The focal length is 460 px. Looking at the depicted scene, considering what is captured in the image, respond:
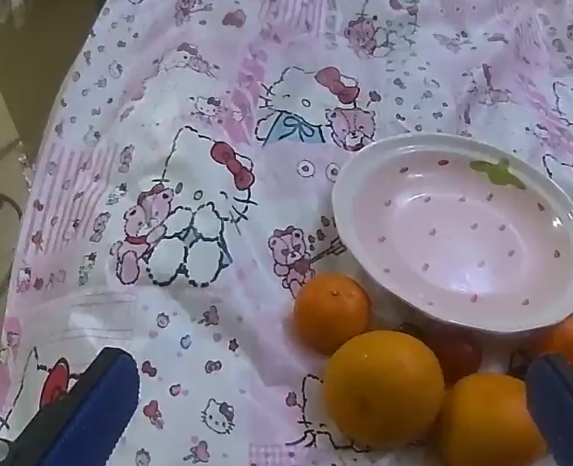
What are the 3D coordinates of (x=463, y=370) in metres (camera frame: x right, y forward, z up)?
(0.100, 0.241, -0.080)

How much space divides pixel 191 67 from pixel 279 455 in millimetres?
343

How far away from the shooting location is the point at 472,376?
22.3cm

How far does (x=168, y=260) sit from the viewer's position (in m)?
0.275

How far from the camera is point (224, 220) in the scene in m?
0.295

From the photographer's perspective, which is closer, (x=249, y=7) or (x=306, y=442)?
(x=306, y=442)

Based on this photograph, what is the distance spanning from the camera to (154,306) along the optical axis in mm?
260

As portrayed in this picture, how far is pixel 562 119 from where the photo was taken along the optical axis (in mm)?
419

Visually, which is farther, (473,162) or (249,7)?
(249,7)

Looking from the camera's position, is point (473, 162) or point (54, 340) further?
point (473, 162)

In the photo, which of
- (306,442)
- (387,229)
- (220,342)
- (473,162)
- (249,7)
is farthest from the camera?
(249,7)

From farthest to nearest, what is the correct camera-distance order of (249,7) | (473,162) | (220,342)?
(249,7)
(473,162)
(220,342)

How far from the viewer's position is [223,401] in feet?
0.746

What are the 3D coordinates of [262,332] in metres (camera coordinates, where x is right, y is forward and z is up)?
(-0.014, 0.257, -0.056)

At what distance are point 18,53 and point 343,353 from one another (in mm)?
850

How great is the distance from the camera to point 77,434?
77mm

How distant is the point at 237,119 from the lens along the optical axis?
377 mm

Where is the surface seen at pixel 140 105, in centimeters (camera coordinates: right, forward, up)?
(-13.3, 38.6, 11.3)

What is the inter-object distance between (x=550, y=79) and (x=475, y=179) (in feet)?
0.781

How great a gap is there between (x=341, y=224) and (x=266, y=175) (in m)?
0.082

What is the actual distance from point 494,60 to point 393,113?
0.175 m

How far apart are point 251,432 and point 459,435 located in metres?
0.104

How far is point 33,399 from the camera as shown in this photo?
239 mm
